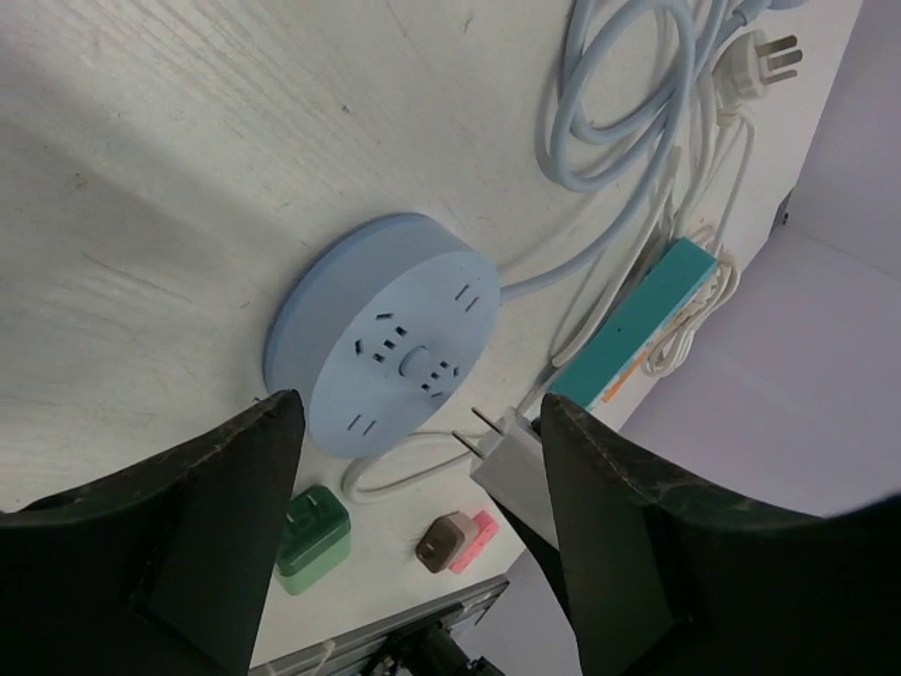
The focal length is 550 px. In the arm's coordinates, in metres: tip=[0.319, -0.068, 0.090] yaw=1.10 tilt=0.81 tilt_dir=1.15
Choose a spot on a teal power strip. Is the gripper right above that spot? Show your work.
Teal power strip: at (652, 306)
Where the gripper would land: (269, 282)
Error right in the picture ≈ 0.259 m
Error up in the picture ≈ -0.167 m
Picture right, in the arm's axes = (cos(yaw), sin(yaw)) = (cos(1.10), sin(1.10)) = (0.454, 0.891)
Picture up, in the arm's axes = (-sin(yaw), cos(yaw)) = (-0.891, 0.454)
Move = error right × picture right + error up × picture up = 0.259 × (0.454, 0.891) + (-0.167) × (-0.891, 0.454) = (0.266, 0.155) m
New position = tip + move = (0.319, -0.068) + (0.266, 0.155) = (0.585, 0.087) m
Length of the move = √(0.266² + 0.155²) = 0.308 m
Lined up (within 0.02 m)? 0.308 ≥ 0.02, so no
